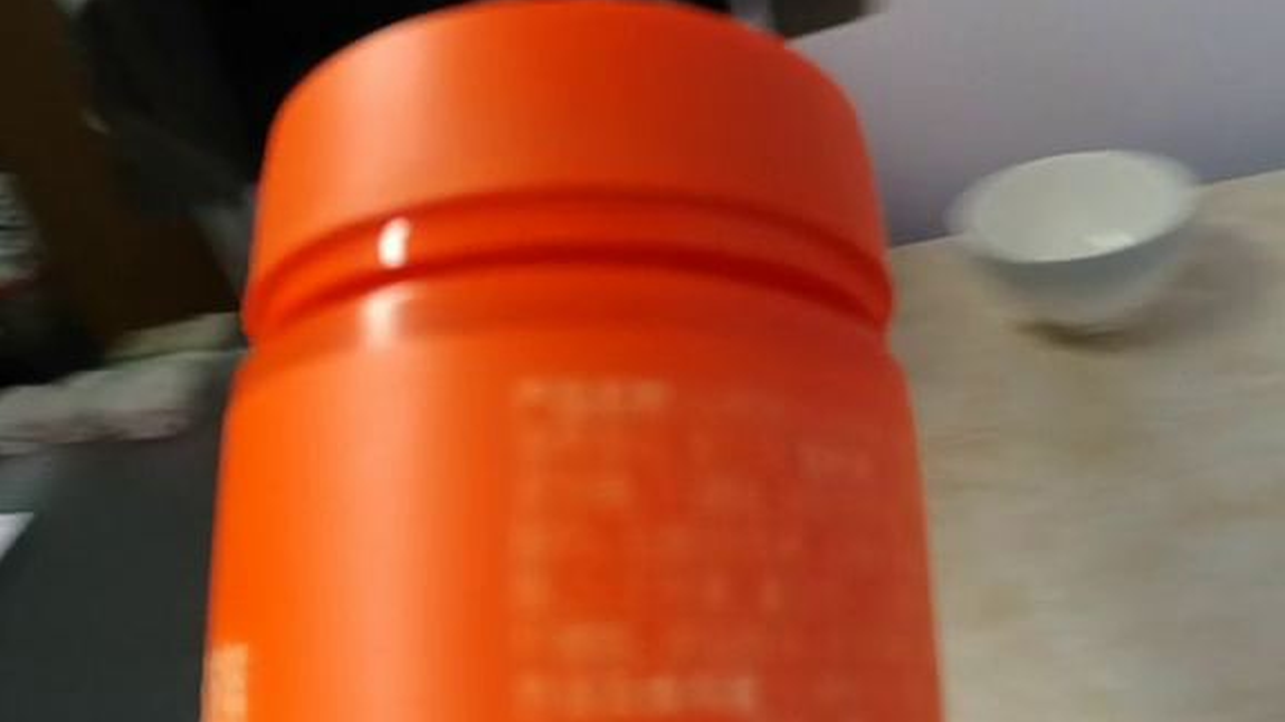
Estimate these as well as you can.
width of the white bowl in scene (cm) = 11.0
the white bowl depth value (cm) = 58.8
